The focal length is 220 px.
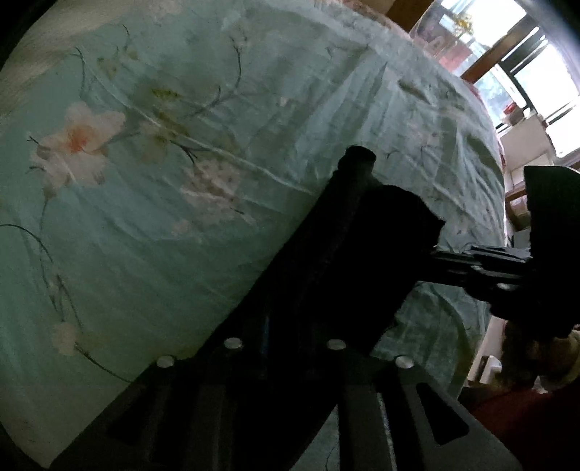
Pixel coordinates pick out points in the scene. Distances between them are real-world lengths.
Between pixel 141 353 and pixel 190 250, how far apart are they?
8.8 cm

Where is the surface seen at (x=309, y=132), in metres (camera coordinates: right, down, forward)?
(0.020, -0.102, 0.187)

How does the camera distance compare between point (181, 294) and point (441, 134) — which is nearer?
point (181, 294)

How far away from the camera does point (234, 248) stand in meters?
0.158

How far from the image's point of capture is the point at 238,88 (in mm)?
179

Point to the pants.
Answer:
(392, 232)

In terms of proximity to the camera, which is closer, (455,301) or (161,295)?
(161,295)

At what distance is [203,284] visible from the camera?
0.485 feet

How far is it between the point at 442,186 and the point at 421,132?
0.079m

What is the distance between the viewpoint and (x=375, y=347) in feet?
0.553

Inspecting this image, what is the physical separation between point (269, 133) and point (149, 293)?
162mm

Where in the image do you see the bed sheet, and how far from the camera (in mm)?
(163, 217), 149 mm

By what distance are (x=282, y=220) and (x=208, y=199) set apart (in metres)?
0.059

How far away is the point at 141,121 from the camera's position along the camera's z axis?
15.2 centimetres

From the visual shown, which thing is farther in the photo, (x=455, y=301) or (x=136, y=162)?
(x=455, y=301)

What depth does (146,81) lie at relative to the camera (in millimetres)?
154

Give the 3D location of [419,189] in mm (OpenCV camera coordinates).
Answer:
(141, -56, 202)

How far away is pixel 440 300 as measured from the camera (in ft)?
0.617

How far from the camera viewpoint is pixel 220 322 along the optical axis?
145 millimetres
